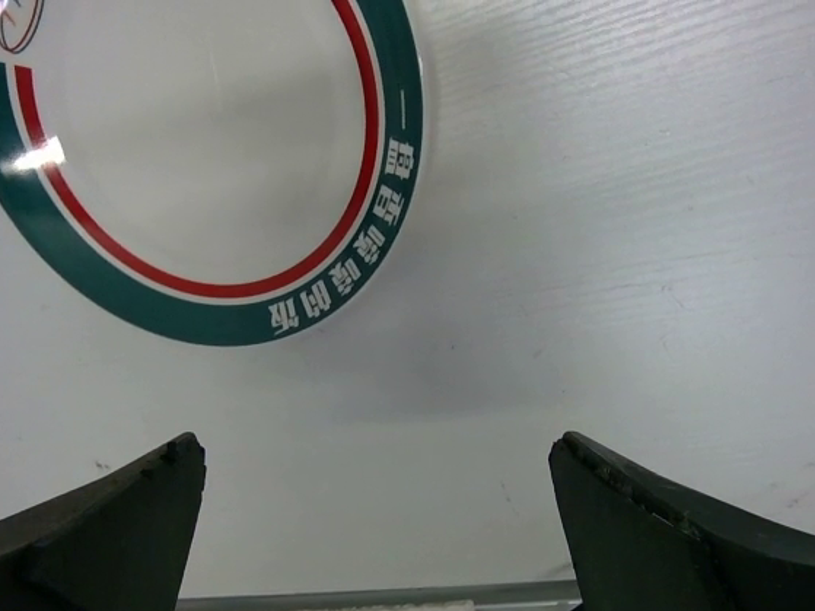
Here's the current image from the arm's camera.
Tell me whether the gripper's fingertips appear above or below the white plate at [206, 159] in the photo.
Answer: below
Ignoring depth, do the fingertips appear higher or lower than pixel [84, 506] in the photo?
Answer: higher
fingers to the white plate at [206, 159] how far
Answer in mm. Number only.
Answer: 166
